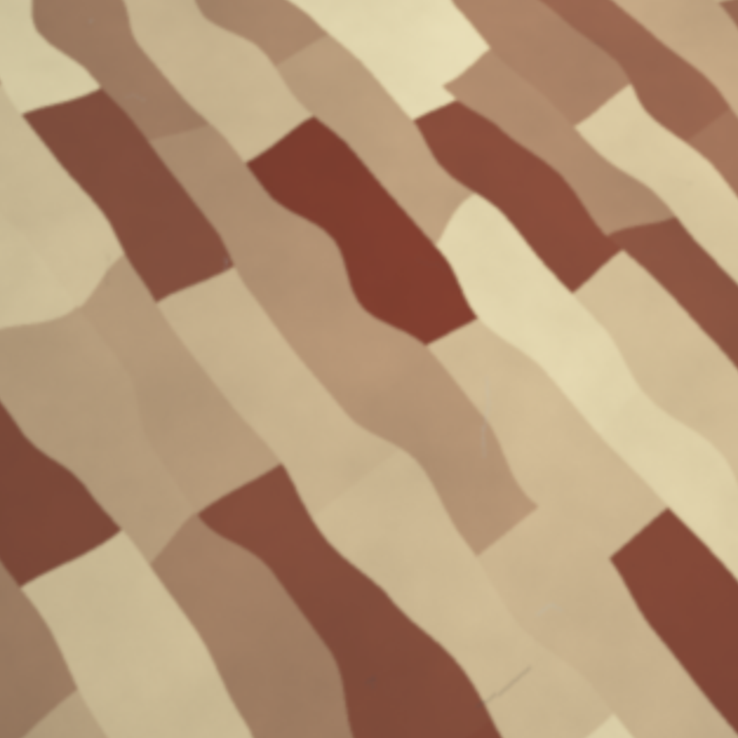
Nearer to camera: pixel (x=377, y=43), or pixel (x=210, y=497)? pixel (x=210, y=497)
How much further from the camera does pixel (x=398, y=118) appear to be than pixel (x=407, y=464) (metres)? 0.058 m
Along the viewing direction, how far away is pixel (x=518, y=125) (metres)? 0.333 m
